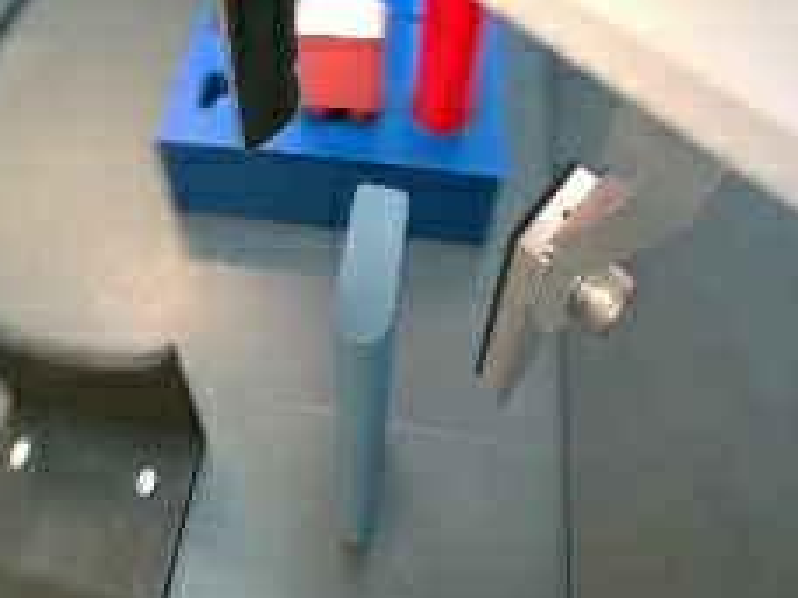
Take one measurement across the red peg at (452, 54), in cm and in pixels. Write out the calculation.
True size ≈ 3.2 cm
Edge pixels: (421, 51), (473, 56)
Size in pixels = √((473 - 421)² + (56 - 51)²) = 52 px
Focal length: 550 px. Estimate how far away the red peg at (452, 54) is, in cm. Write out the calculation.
Distance from the camera = focal length × true size / size in pixels = 550 × 3.2 / 52 = 33.8 cm
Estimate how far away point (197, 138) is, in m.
0.360
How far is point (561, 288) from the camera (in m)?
0.117
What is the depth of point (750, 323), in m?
0.258
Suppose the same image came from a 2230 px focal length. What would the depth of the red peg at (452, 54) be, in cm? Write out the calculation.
Distance from the camera = focal length × true size / size in pixels = 2230 × 3.2 / 52 = 137.2 cm
